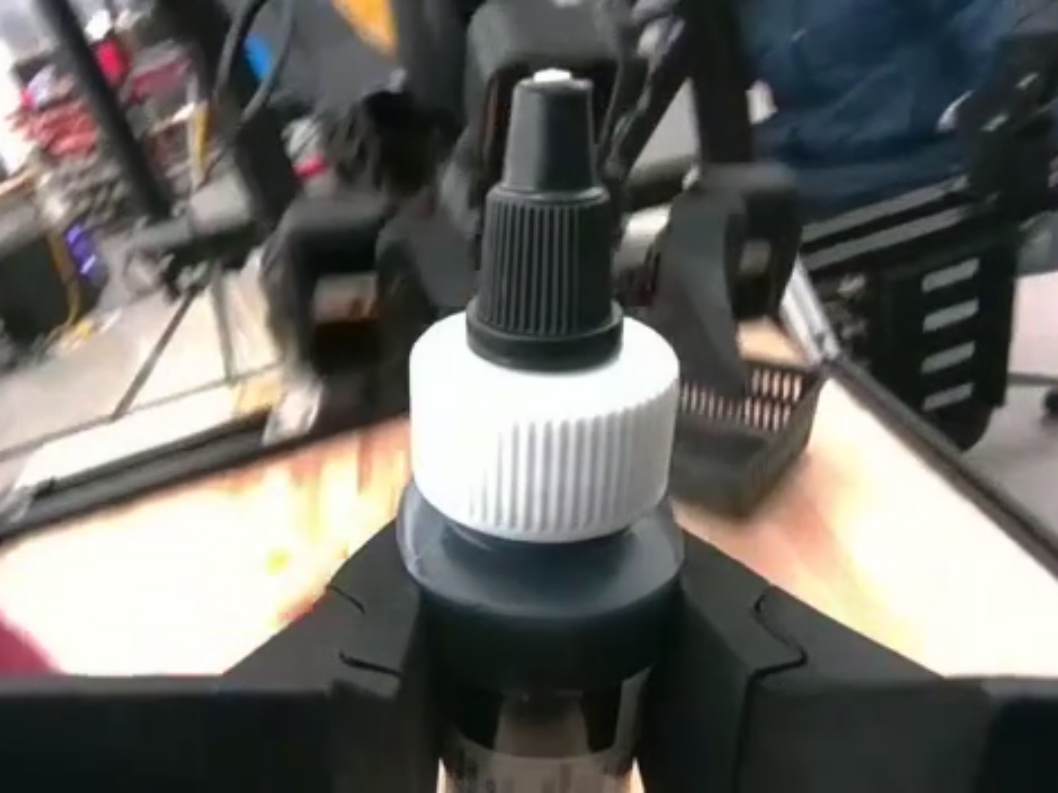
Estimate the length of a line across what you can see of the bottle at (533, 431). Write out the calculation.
True size ~ 2.7 cm
Edges: (413, 431), (671, 431)
Apparent size = 671 - 413 = 258 px
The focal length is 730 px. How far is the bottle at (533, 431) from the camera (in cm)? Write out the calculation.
Distance = focal length * true size / apparent size = 730 * 2.7 / 258 = 7.6 cm
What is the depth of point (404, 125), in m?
0.330
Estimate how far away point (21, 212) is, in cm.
431.3
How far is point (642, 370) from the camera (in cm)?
7.3
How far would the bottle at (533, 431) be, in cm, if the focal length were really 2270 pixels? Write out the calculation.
Distance = focal length * true size / apparent size = 2270 * 2.7 / 258 = 23.8 cm
